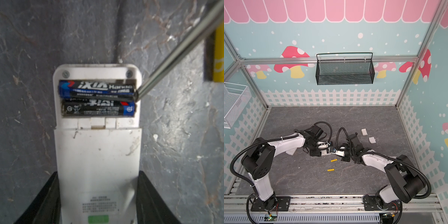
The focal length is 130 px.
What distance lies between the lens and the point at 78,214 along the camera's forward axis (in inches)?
3.50

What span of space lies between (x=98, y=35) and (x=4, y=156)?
125 millimetres

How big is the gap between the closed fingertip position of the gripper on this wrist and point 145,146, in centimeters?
4.4

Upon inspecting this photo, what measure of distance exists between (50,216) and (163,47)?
0.119 metres

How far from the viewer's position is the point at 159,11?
78mm

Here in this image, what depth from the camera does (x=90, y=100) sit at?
0.074 meters

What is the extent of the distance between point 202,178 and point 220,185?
0.013 meters

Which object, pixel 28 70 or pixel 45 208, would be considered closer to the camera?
pixel 45 208

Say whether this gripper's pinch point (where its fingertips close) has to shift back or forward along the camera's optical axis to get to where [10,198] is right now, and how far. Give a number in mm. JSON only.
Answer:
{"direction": "forward", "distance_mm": 20}

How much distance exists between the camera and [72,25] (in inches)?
3.12

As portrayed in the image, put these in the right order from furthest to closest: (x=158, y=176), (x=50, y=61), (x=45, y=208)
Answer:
(x=158, y=176) → (x=50, y=61) → (x=45, y=208)

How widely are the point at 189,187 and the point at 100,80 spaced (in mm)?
105

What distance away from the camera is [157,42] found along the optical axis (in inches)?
3.24

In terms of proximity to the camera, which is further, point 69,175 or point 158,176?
point 158,176

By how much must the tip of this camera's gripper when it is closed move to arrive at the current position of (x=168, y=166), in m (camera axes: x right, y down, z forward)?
(0.054, -0.009, 0.008)

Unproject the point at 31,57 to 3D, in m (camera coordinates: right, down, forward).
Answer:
(-0.059, -0.037, 0.084)

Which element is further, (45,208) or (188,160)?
(188,160)

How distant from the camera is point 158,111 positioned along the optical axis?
9.3 cm

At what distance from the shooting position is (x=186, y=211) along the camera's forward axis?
11.3 cm

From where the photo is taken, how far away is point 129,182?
0.088m

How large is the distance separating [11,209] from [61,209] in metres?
0.078

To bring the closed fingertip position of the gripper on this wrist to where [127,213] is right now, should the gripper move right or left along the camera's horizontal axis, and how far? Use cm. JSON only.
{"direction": "right", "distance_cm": 2.2}

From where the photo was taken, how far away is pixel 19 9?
7.6cm

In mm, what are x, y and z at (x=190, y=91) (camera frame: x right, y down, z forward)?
(51, -13, 89)

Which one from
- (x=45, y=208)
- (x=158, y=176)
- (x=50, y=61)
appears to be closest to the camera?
(x=45, y=208)

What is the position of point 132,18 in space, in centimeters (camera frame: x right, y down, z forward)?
(1.2, -5.5, 7.9)
